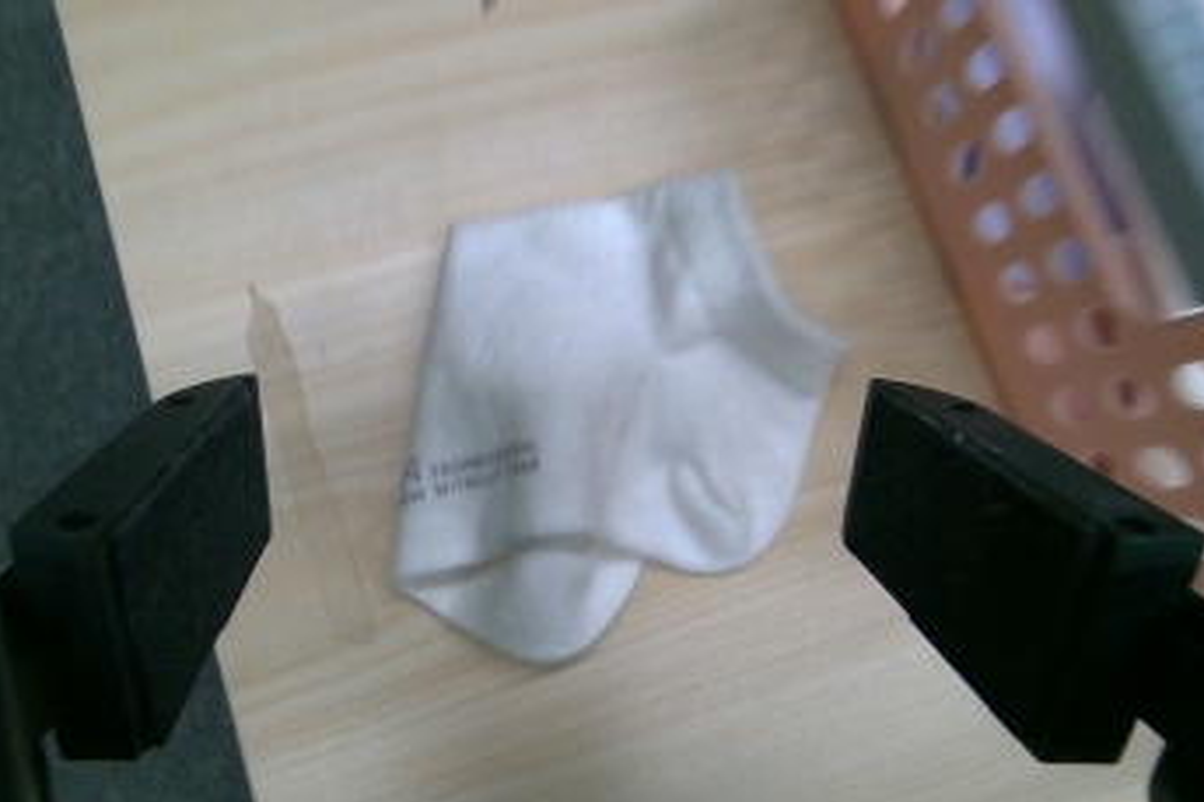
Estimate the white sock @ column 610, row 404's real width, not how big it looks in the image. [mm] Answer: I'd put it at 100 millimeters.
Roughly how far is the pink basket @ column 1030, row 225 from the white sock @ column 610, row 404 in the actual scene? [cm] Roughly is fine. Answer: I get 10 centimeters.
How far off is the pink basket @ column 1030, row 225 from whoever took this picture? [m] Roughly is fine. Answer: Maybe 0.16 meters.
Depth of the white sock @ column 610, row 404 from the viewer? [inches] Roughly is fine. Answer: Looks like 7 inches.
